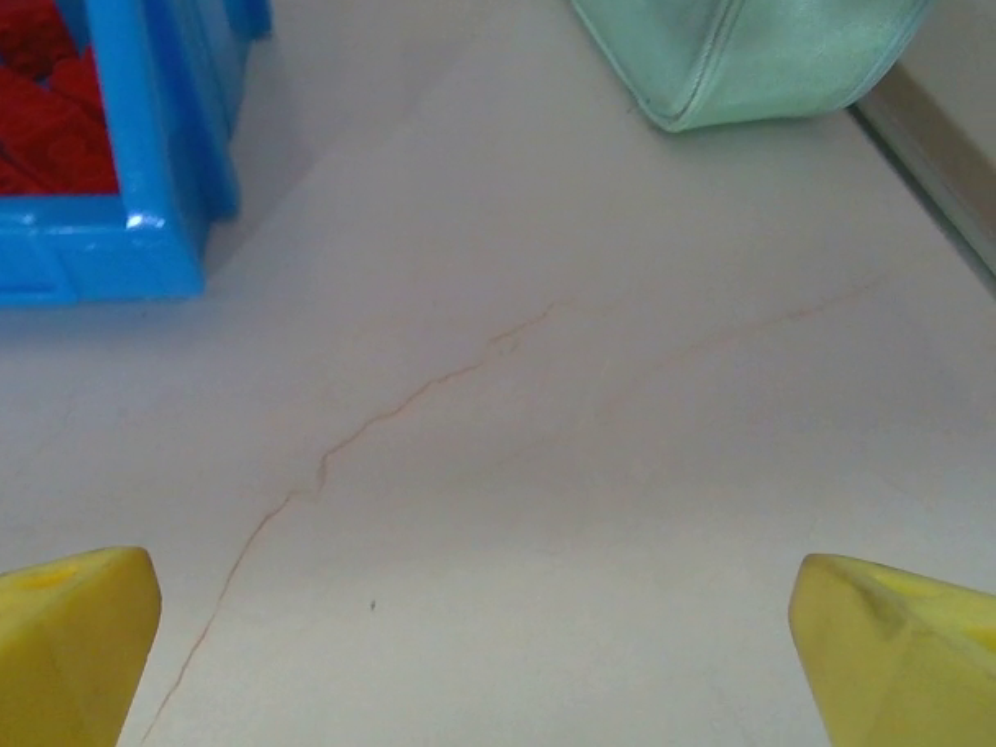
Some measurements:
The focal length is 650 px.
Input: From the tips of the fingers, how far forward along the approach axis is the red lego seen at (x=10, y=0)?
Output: 25.2 centimeters
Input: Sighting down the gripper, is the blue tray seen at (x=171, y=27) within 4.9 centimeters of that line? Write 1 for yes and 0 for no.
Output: 0
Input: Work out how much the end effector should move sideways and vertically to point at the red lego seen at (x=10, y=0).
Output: left: 20.7 centimeters and up: 8.5 centimeters
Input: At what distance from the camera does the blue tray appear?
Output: 19.4 centimeters
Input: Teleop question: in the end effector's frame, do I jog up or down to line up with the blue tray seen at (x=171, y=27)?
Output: up
